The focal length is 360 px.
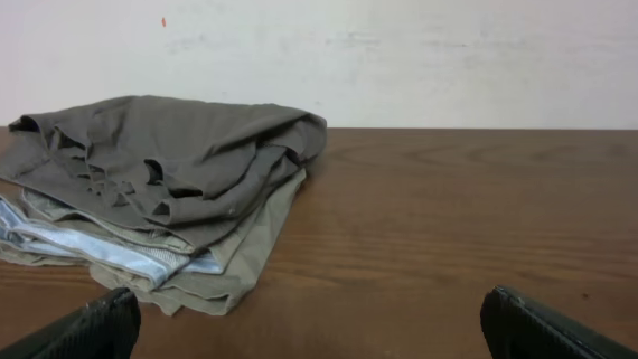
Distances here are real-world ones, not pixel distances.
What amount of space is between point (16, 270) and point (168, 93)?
346 mm

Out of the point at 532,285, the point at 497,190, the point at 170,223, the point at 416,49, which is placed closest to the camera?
the point at 170,223

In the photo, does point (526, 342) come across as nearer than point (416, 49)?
Yes

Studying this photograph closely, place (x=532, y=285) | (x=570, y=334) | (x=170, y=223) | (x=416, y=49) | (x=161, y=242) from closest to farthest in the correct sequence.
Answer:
(x=570, y=334)
(x=170, y=223)
(x=161, y=242)
(x=532, y=285)
(x=416, y=49)

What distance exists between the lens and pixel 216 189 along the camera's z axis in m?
0.300

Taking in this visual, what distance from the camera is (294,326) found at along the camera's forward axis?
288 mm

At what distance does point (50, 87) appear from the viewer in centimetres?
57.6

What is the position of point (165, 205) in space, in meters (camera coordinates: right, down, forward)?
(-0.124, 0.021, 0.290)

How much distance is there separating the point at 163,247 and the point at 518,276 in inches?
12.60

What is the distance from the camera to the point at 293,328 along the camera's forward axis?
0.287 meters

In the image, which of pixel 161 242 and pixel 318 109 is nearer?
pixel 161 242

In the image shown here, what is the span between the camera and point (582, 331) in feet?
0.233

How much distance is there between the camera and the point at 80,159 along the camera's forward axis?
36.0 centimetres

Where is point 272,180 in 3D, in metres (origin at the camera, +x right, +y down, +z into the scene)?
(-0.048, 0.001, 0.374)

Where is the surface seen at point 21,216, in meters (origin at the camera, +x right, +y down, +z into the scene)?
(-0.266, 0.033, 0.317)

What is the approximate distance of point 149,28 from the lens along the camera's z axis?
0.539 meters

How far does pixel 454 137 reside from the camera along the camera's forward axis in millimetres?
611

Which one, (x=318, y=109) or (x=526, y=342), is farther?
(x=318, y=109)

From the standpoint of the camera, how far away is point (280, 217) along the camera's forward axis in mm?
391

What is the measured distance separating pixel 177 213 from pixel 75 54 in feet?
1.450

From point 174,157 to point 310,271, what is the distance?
0.202m

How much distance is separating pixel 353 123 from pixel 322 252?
1.047 ft

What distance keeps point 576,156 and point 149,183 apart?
0.601 metres
